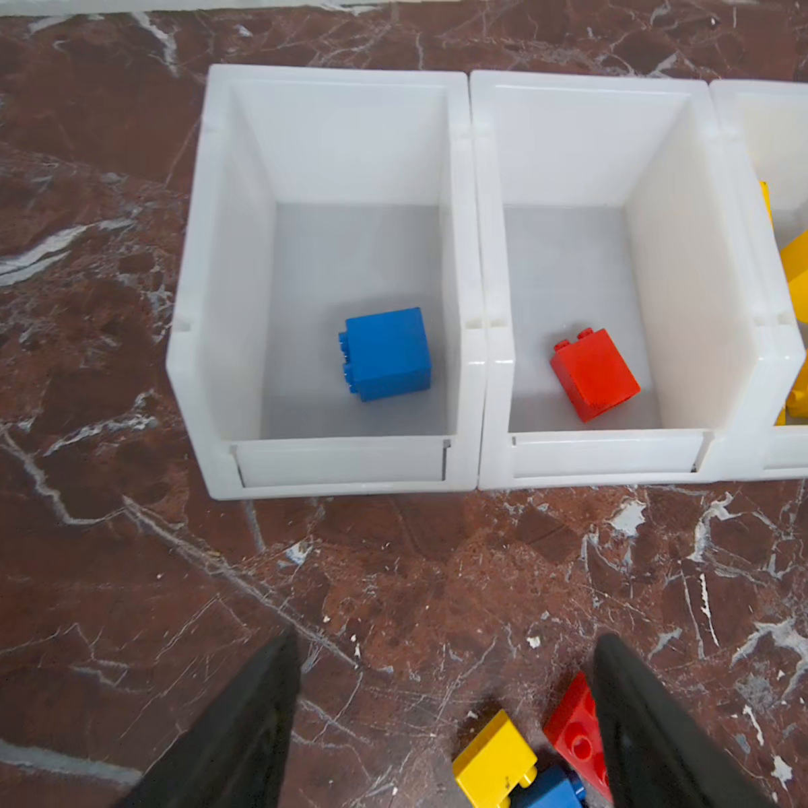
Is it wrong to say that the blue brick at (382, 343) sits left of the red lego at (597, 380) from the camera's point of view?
No
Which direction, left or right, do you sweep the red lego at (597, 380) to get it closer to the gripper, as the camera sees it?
Left
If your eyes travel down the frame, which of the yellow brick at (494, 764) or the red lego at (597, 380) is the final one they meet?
The yellow brick
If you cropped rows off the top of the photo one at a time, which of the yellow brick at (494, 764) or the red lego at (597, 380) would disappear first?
The red lego
